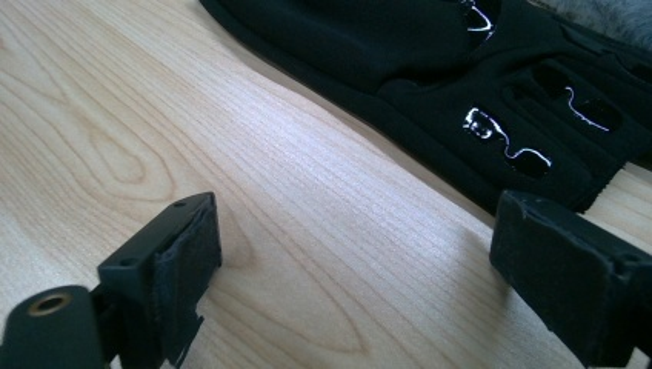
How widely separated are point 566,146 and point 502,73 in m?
0.033

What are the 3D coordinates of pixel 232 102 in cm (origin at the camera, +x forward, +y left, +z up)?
(13.0, 3.6, 3.2)

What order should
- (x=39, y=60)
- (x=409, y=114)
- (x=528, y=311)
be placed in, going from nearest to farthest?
(x=528, y=311) → (x=409, y=114) → (x=39, y=60)

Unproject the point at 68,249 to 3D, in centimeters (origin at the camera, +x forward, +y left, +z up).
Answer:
(10.2, 7.9, -2.0)

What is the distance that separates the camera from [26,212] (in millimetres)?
108

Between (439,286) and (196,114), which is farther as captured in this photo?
(196,114)

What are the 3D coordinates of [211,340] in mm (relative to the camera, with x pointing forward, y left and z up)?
(89, 31, -42)

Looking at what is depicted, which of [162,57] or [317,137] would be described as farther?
[162,57]

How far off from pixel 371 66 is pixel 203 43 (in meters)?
0.078

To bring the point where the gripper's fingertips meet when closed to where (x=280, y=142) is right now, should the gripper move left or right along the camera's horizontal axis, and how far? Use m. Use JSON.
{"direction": "left", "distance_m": 0.025}

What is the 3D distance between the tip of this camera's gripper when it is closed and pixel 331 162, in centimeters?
1.6

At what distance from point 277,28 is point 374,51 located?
1.60 inches

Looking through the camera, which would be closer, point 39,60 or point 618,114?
point 618,114

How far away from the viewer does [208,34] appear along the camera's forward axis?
150 millimetres

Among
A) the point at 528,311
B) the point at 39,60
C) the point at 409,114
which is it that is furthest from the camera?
the point at 39,60

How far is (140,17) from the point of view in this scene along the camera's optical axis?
0.511 feet

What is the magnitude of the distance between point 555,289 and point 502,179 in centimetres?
4.5

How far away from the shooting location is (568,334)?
63 mm

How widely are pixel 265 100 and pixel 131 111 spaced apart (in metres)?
0.052

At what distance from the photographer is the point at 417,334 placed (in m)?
0.090

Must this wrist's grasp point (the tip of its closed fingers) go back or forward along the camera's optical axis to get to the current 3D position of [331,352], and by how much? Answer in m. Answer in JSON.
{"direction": "back", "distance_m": 0.024}

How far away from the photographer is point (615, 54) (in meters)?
0.118

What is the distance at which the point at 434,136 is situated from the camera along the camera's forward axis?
0.111 m

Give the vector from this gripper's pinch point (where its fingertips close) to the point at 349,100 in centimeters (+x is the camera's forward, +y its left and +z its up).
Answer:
(1.0, 0.0, 3.7)

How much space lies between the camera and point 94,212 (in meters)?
0.108

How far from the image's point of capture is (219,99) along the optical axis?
0.429 ft

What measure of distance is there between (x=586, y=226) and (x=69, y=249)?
0.135 meters
